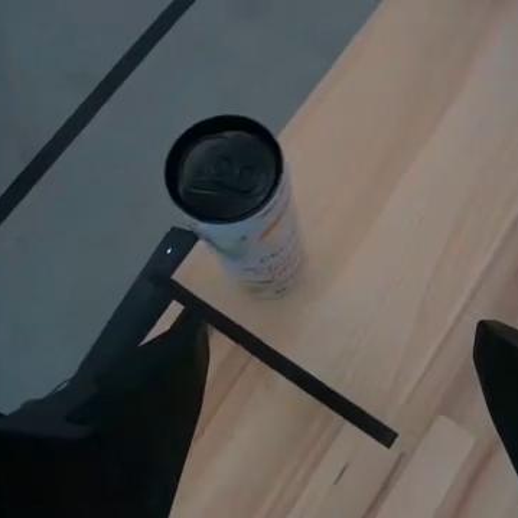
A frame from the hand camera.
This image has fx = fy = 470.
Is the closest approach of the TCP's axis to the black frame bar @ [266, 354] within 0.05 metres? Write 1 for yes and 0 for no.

0

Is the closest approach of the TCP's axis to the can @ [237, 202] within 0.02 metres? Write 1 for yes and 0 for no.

0

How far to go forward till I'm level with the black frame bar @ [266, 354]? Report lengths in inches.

7.8 inches ahead.

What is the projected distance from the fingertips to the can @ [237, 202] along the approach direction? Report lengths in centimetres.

Approximately 10.7 centimetres.

